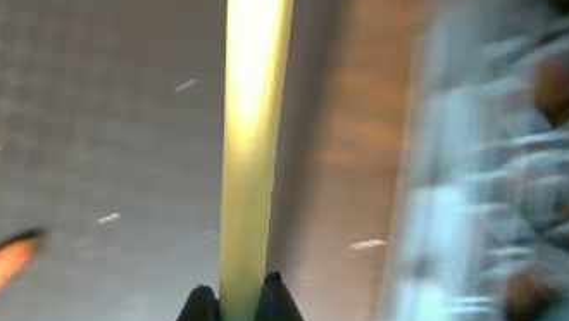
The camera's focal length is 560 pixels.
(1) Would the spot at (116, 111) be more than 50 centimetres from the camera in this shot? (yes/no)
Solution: no
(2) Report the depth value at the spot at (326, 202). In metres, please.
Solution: 0.314 metres
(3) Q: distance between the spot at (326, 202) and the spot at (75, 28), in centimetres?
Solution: 18.1 centimetres
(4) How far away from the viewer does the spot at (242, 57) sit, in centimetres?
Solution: 7.7 centimetres
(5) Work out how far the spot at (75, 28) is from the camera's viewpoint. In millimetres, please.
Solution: 322 millimetres
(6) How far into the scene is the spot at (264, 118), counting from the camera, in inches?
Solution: 3.1 inches
